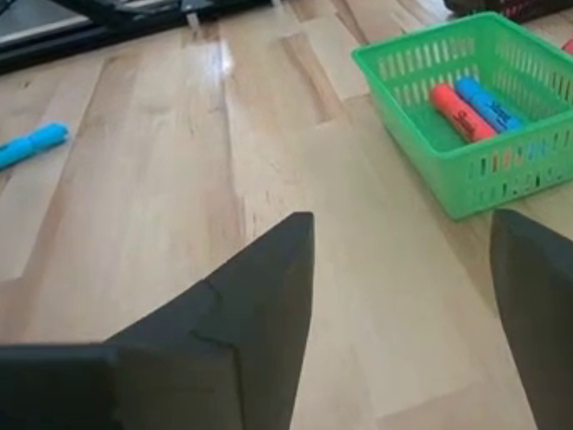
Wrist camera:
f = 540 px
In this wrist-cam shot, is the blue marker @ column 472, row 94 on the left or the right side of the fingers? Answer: right
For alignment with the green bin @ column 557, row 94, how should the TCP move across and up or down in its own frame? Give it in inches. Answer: right by 4.5 inches; down by 1.4 inches
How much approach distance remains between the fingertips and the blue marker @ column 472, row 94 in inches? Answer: about 10.8 inches
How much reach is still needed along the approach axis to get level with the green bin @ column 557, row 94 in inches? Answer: about 9.0 inches
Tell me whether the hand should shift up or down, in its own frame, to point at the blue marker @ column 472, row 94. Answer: down
